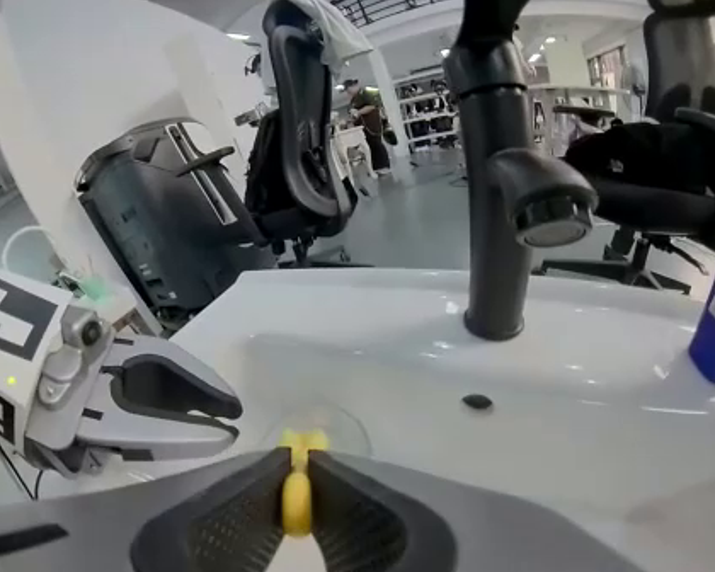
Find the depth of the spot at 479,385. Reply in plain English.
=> The distance from the camera to the spot at 479,385 is 17.0 cm.
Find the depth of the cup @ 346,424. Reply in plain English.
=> The distance from the camera to the cup @ 346,424 is 19.6 cm.
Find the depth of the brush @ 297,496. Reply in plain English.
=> The distance from the camera to the brush @ 297,496 is 7.8 cm.
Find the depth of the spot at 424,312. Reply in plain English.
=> The distance from the camera to the spot at 424,312 is 22.9 cm.
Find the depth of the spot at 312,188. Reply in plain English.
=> The distance from the camera to the spot at 312,188 is 86.3 cm.
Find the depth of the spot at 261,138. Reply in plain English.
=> The distance from the camera to the spot at 261,138 is 83.5 cm.
